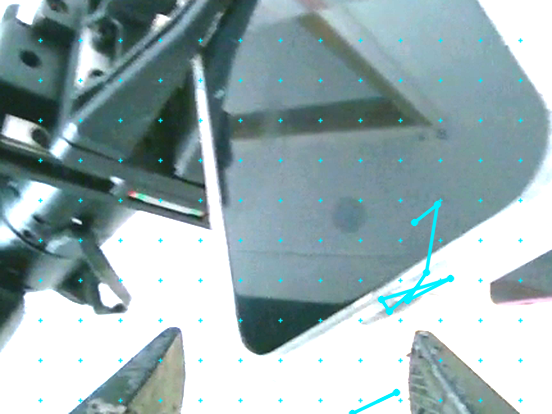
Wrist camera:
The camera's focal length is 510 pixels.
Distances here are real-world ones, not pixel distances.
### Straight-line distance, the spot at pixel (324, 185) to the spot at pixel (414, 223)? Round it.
Around 2 cm

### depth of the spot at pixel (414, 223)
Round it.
Around 7 cm

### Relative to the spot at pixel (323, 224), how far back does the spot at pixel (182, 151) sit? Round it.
Around 8 cm

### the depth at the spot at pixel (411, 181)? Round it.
Around 8 cm

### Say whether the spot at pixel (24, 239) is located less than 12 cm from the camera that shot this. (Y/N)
N

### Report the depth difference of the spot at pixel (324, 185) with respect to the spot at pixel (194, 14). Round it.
Around -5 cm

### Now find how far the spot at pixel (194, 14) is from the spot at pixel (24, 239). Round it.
Around 13 cm

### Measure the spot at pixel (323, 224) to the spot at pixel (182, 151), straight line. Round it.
Around 9 cm

